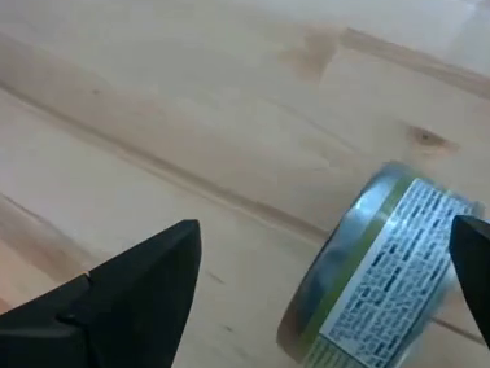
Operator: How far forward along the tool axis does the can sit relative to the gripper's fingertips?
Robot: About 0.008m
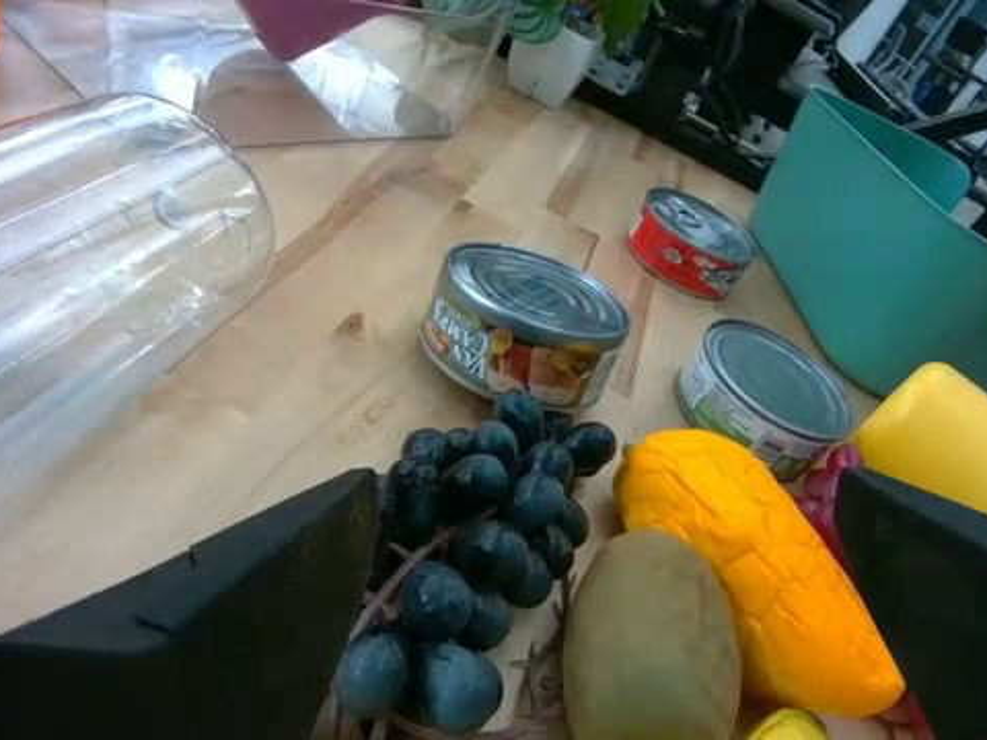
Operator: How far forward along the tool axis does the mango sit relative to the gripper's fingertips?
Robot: About 0.083m
